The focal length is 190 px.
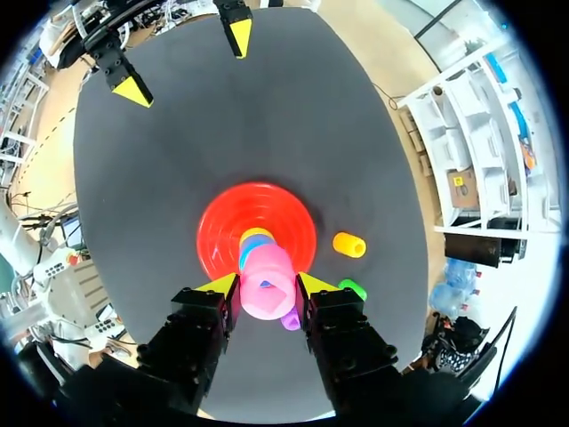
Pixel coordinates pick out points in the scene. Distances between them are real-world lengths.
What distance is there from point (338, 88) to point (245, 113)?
0.184m

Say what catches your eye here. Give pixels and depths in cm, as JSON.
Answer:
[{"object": "pink cylinder", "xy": [267, 285], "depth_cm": 9.8}]

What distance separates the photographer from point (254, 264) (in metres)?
0.113

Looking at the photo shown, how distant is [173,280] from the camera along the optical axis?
0.253m

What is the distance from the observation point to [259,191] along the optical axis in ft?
0.824

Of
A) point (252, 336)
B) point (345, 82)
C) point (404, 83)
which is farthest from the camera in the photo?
point (404, 83)

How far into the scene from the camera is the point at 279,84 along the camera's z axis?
276 millimetres

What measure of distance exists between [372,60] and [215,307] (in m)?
1.954

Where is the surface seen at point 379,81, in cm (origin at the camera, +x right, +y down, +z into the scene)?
(87.0, -104.8, 111.3)

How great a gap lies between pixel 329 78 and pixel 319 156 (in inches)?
6.67

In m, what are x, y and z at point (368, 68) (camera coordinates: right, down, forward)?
(0.796, -1.180, 1.107)

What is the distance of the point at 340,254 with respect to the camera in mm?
288

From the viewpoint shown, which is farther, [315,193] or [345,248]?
[315,193]

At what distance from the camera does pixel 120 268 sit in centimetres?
23.9

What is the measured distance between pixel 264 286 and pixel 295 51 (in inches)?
15.94

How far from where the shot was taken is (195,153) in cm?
26.0

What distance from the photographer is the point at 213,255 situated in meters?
0.241
